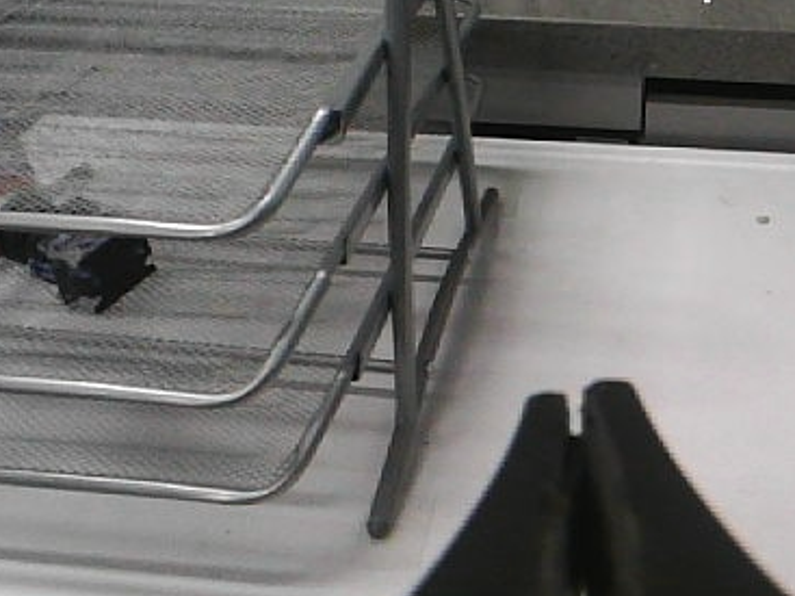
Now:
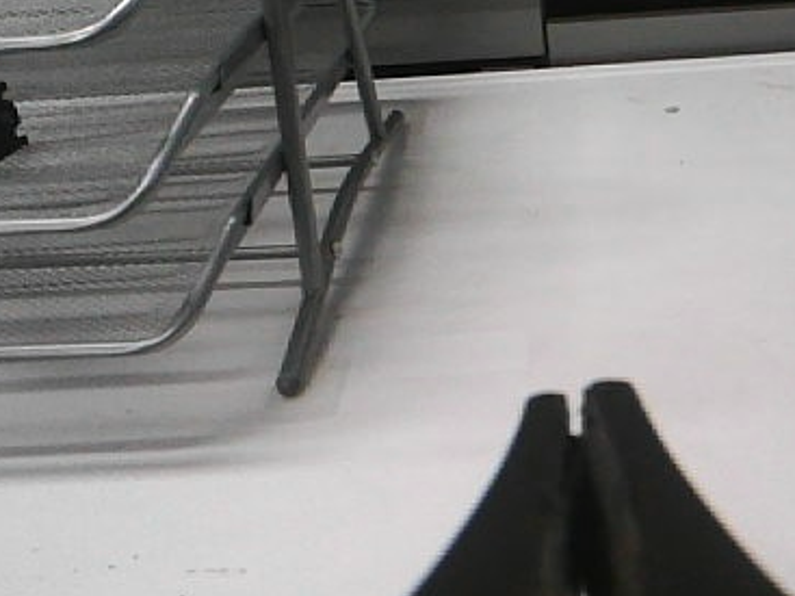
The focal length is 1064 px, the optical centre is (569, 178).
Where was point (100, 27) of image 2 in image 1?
[240, 225]
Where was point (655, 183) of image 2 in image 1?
[741, 314]
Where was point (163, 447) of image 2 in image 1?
[258, 582]
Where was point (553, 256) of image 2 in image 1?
hidden
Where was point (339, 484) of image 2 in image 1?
out of view
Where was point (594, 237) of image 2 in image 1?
[677, 376]
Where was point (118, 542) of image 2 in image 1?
out of view
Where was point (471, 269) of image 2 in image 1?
hidden
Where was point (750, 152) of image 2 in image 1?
out of view
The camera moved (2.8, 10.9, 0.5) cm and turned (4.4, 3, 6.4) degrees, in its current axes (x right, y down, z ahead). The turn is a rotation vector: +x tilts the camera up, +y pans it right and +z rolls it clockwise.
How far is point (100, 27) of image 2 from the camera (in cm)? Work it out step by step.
Match in image 1: (240, 225)
Lens distortion: small
Corrected for the turn = (240, 225) rotated by (-4.4, -3, -6.4) degrees = (187, 349)
Parallax in y = 349 - 27 = 322 px
Pixels from centre = 349 - 178 = 171 px
Depth = (focal length * move down - pixels from centre * move ahead) / parallax = (1064 * 10.9 - 171 * 0.5) / 322 = (11597.6 - 85.5) / 322 = 11512.1 / 322 = 35.8 cm
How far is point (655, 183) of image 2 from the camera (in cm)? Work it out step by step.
Match in image 1: (741, 314)
Lens distortion: small
Corrected for the turn = (741, 314) rotated by (-4.4, -3, -6.4) degrees = (705, 379)
Parallax in y = 379 - 183 = 196 px
Pixels from centre = 379 - 178 = 201 px
Depth = (focal length * move down - pixels from centre * move ahead) / parallax = (1064 * 10.9 - 201 * 0.5) / 196 = (11597.6 - 100.5) / 196 = 11497.1 / 196 = 58.7 cm
